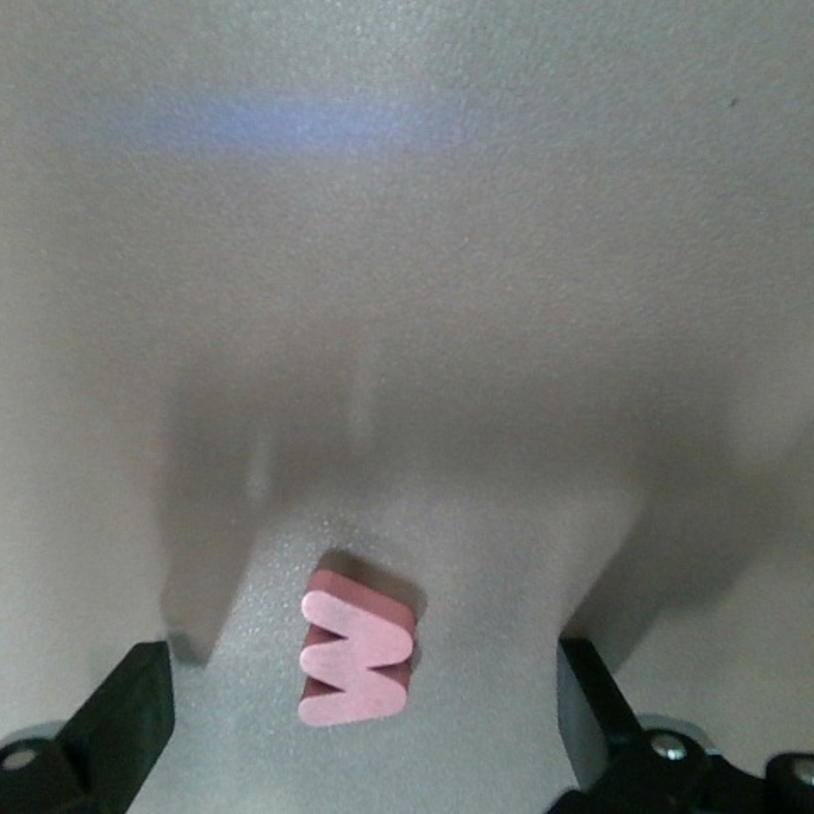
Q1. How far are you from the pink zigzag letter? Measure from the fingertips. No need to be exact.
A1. 3 centimetres.

